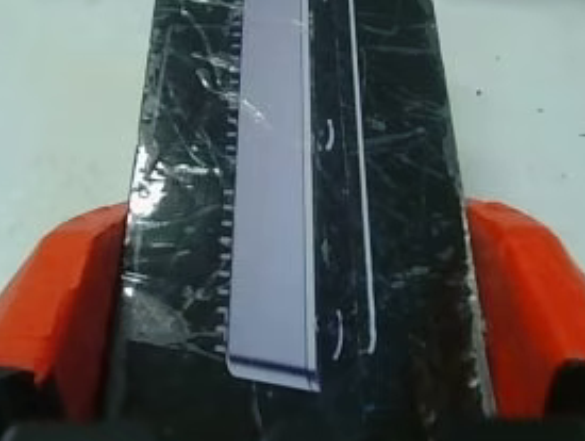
Is the surface at (243, 358) further back in the scene than the lid located at (298, 148)? True or false? Answer: False
Is the surface at (458, 73) further back in the scene than the surface at (513, 171)? True or false? Answer: True
Is the surface at (360, 395) further back in the scene than the surface at (483, 37)? True or false? Answer: False
From the surface at (483, 37), how far is the surface at (243, 358)? Give it in centimetres. Just the number. Answer: 15.8
What's the depth of the surface at (215, 220) in this frame? Give it in centimetres. Just the number. Answer: 11.1
Quick one: depth of the surface at (432, 324)? Give it in centimetres. Just the number. Answer: 10.1
How far do you reckon the surface at (513, 171) is from the lid located at (298, 148)? Give it in centimetres. Just the number. Answer: 7.4
